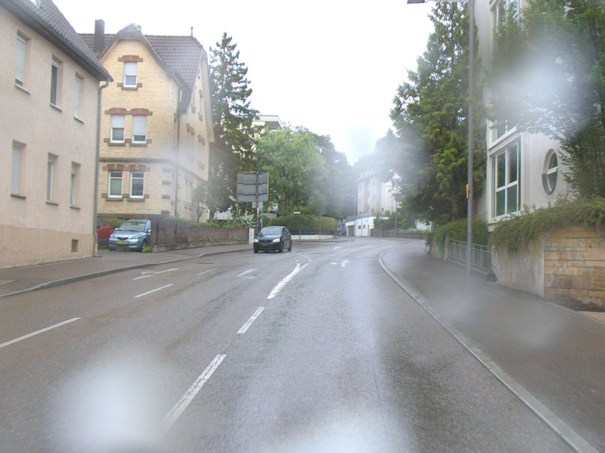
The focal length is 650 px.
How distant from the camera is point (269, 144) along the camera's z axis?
67.9 meters

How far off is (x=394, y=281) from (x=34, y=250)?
35.6 ft

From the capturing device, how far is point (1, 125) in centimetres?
1804

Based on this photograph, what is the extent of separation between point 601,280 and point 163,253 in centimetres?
2327

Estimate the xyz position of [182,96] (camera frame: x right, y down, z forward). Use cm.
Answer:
(-738, -763, 4033)

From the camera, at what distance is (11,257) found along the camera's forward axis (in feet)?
60.8

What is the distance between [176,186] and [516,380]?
3431 cm

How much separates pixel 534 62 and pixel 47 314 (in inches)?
445

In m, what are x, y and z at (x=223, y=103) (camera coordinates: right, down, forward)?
(-6.81, -10.17, 56.31)

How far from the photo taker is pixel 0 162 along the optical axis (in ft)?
59.1

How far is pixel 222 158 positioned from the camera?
53882 millimetres

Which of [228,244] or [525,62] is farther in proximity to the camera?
[228,244]

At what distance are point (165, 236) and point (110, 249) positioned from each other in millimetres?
2586

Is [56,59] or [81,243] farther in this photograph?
[81,243]

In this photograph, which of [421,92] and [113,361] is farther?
[421,92]

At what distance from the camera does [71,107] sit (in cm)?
2261

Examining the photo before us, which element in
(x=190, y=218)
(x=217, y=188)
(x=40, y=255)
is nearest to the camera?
(x=40, y=255)

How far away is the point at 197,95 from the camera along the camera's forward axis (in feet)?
145

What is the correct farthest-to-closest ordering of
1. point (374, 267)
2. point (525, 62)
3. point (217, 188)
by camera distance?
point (217, 188) > point (374, 267) > point (525, 62)

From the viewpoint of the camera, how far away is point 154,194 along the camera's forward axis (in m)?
37.4

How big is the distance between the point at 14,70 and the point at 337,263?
13.3 metres

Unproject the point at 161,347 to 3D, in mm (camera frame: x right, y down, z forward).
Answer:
(-1760, 1439, 8216)

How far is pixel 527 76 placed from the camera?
14898 millimetres
